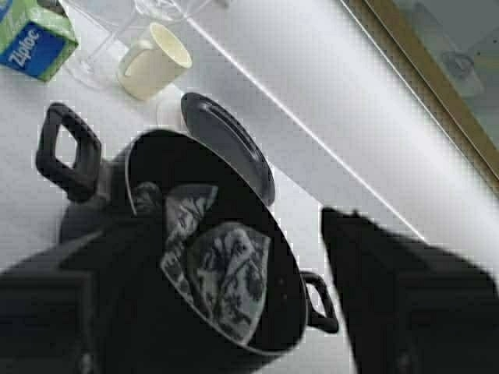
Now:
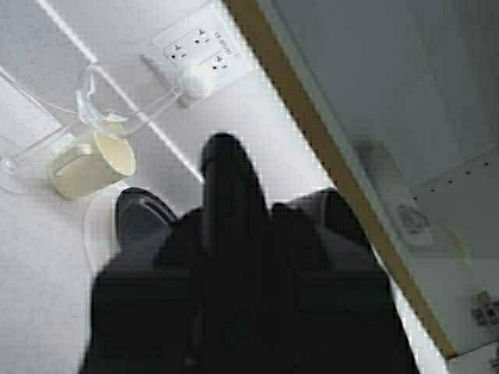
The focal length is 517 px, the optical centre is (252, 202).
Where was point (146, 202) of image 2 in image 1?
[209, 108]
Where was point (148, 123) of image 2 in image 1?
[199, 32]
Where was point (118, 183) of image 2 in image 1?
[181, 92]
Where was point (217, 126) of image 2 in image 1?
[263, 25]
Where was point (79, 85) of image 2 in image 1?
out of view
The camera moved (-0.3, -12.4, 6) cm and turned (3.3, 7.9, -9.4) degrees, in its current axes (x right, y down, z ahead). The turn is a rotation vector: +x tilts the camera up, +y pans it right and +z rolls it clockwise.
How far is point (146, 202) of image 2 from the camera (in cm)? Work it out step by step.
Same point in image 1: (209, 108)
Lens distortion: small
Without the rotation = (209, 108) rotated by (-3.3, -7.9, 9.4) degrees = (151, 125)
Disparity in y = 125 - 202 = -77 px
Pixels from centre = 125 - 202 = -77 px
Depth = (focal length × move down - pixels from centre × move ahead) / disparity = (517 × (-12.4) - (-77) × 6) / (-77) = (-6410.8 - (-462)) / (-77) = -5948.8 / (-77) = 77.3 cm
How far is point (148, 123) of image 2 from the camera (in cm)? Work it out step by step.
Same point in image 1: (199, 32)
Lens distortion: small
Without the rotation = (199, 32) rotated by (-3.3, -7.9, 9.4) degrees = (154, 49)
Disparity in y = 49 - 123 = -74 px
Pixels from centre = 49 - 202 = -153 px
Depth = (focal length × move down - pixels from centre × move ahead) / disparity = (517 × (-12.4) - (-153) × 6) / (-74) = (-6410.8 - (-918)) / (-74) = -5492.8 / (-74) = 74.2 cm
